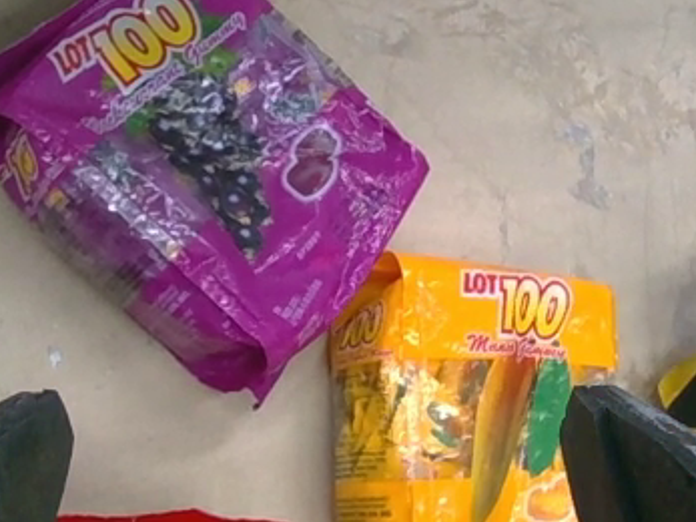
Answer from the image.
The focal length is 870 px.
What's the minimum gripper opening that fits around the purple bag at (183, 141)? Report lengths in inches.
Best guess: 6.4 in.
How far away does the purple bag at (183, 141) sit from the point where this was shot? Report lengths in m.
The depth is 0.353 m.
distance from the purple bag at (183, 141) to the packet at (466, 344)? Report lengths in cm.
Just about 14.7 cm.
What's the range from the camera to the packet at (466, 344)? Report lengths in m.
The depth is 0.374 m.
